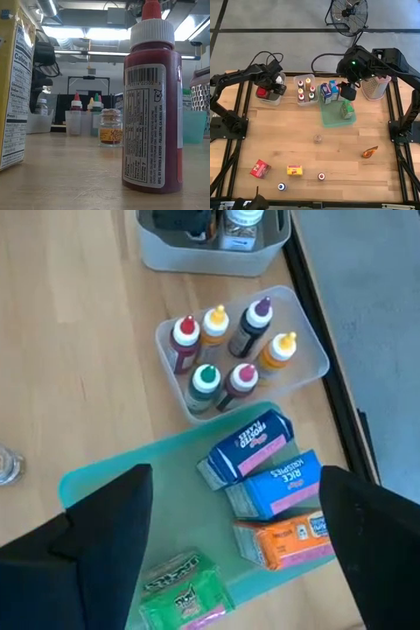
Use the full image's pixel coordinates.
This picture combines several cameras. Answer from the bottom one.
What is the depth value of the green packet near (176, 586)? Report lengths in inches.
~12.6 in
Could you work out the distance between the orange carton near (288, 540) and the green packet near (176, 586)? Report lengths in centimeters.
~10.5 cm
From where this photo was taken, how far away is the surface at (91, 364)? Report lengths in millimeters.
~474 mm
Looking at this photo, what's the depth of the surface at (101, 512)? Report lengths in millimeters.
~75 mm
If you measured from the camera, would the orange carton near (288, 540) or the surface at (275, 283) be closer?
The orange carton near (288, 540)
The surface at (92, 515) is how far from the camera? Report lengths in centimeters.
~7.3 cm
